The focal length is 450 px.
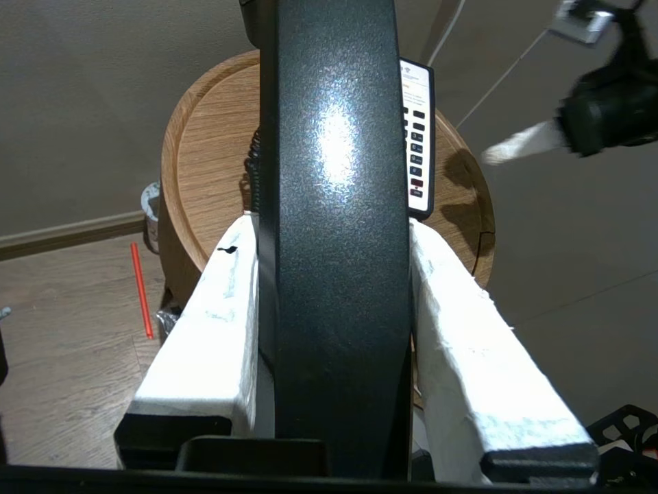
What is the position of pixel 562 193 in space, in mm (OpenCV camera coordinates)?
(495, -115, 1003)

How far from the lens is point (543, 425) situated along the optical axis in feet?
0.203

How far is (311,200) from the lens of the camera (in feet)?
0.317

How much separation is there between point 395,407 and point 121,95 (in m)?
0.704

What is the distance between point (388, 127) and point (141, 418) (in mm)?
79

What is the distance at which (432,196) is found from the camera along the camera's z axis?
1.715ft

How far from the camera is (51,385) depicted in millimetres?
855

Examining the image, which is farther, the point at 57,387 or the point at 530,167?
the point at 530,167

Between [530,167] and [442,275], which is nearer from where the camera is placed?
[442,275]

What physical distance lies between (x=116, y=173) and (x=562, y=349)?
3.501 feet

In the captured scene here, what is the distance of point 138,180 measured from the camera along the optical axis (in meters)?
0.874

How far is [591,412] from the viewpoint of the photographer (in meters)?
1.071

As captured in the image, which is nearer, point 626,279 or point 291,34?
point 291,34

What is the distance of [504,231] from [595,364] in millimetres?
359

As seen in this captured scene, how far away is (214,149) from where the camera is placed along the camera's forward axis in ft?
1.594

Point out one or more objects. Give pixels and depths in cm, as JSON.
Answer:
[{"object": "black handset", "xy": [334, 240], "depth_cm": 9.5}, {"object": "red stick", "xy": [141, 291], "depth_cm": 100.6}]

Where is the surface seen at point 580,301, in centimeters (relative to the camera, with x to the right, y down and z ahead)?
(54.8, 12.0, 102.7)

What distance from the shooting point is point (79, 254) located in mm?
1009
